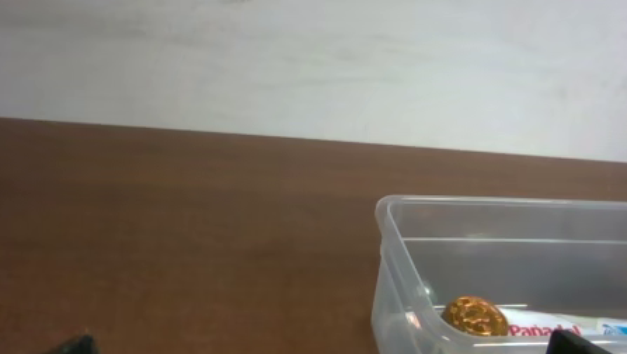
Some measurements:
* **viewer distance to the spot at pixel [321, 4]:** 22.1 in
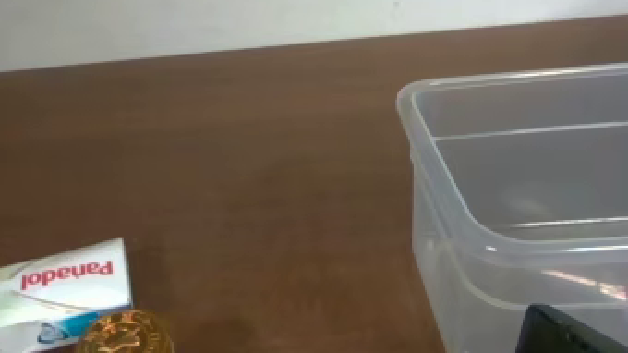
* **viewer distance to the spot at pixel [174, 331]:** 12.4 in
